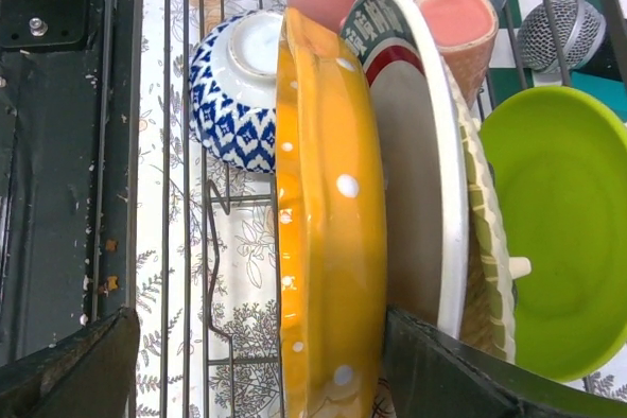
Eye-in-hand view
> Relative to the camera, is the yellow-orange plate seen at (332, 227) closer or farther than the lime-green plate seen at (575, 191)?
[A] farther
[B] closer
[B]
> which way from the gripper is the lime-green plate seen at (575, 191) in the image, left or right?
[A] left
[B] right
[B]
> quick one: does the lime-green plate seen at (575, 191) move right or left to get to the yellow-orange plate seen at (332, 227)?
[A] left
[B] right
[A]
